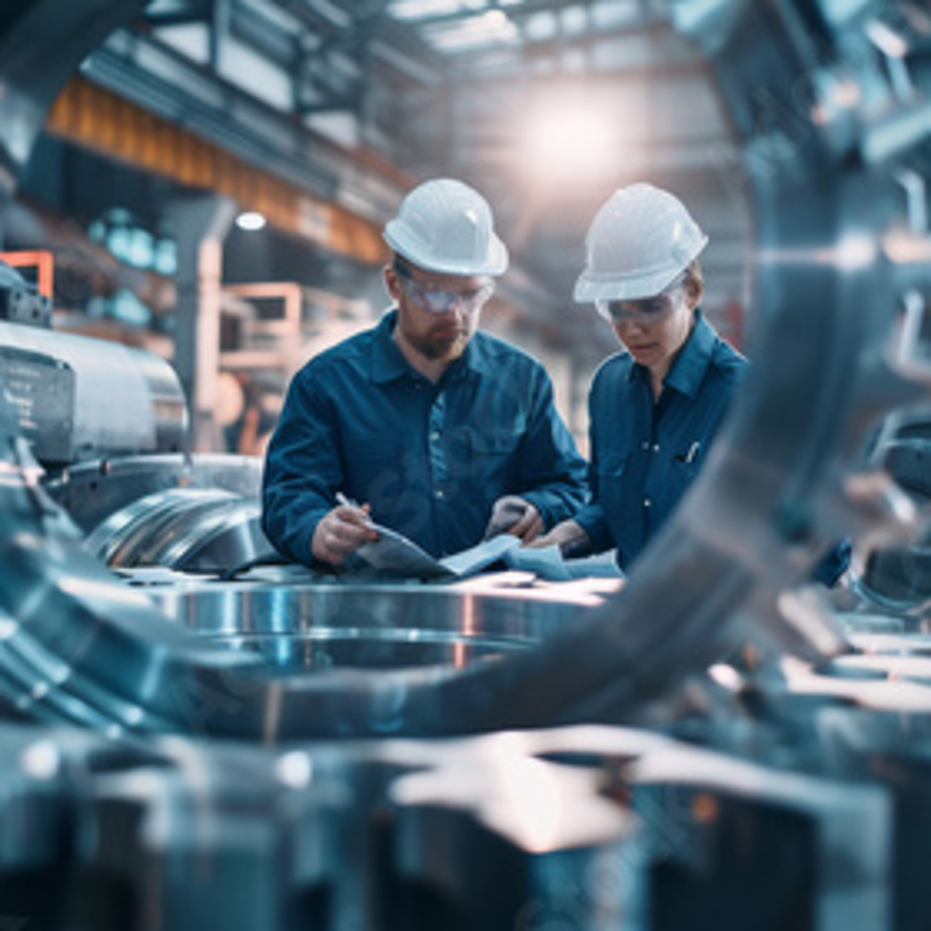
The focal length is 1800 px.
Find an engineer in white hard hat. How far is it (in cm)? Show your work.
Position in the image: (423, 410)
Edges: (344, 563), (487, 204)
Size in the image = √((487 − 344)² + (563 − 204)²) = 386 px
Actual size ≈ 81.4 cm
Depth = focal length × actual size ÷ size in the image = 1800 × 81.4 ÷ 386 = 379.6 cm
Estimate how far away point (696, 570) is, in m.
1.968
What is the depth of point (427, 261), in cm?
361.9
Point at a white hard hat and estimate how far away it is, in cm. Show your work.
Position in the image: (640, 244)
Edges: (576, 297), (683, 204)
Size in the image = √((683 − 576)² + (297 − 204)²) = 142 px
Actual size ≈ 28.2 cm
Depth = focal length × actual size ÷ size in the image = 1800 × 28.2 ÷ 142 = 357.5 cm
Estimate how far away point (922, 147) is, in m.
1.898
